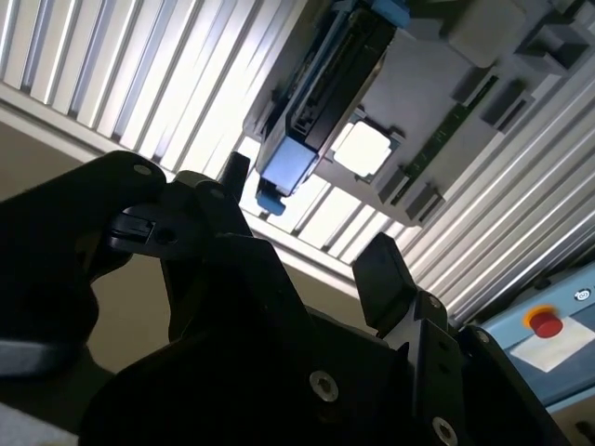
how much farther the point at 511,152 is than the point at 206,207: 26 centimetres
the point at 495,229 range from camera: 40 centimetres
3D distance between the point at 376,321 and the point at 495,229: 34 centimetres
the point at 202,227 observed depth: 10 centimetres
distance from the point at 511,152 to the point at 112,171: 37 centimetres
